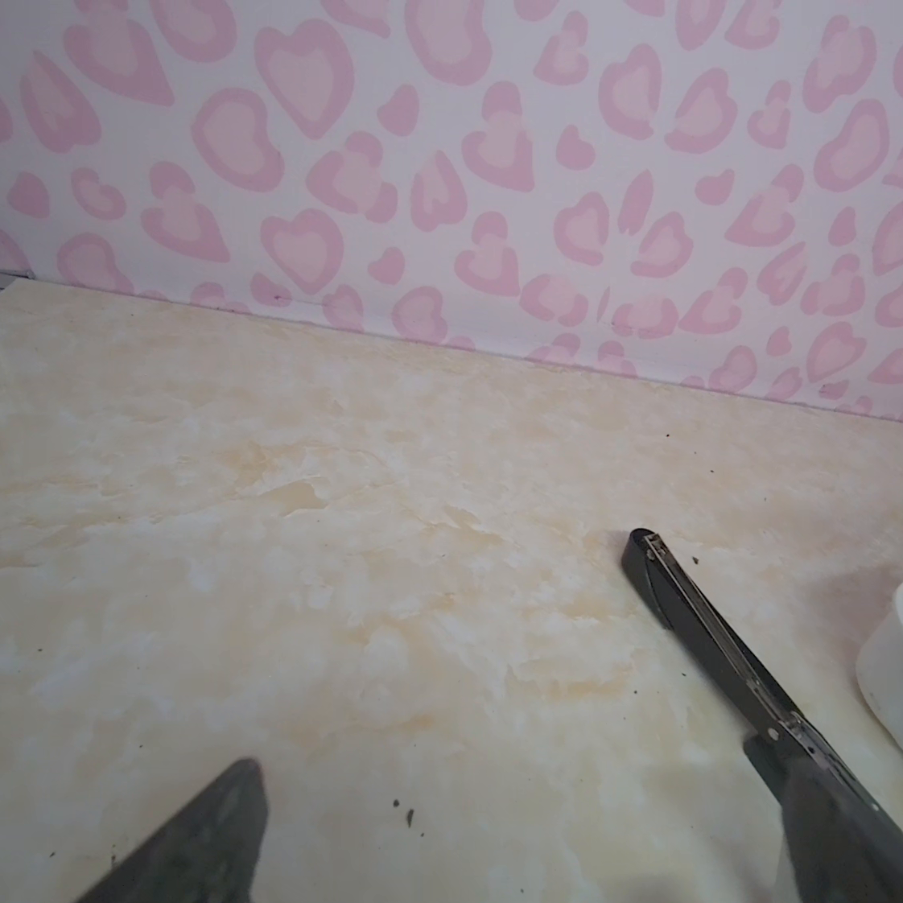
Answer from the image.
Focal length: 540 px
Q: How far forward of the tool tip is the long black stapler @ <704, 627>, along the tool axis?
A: 20.1cm
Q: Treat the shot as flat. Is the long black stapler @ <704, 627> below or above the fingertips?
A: above
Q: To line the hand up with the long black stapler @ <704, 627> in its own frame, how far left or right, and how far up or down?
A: right by 11.9cm and down by 13.9cm
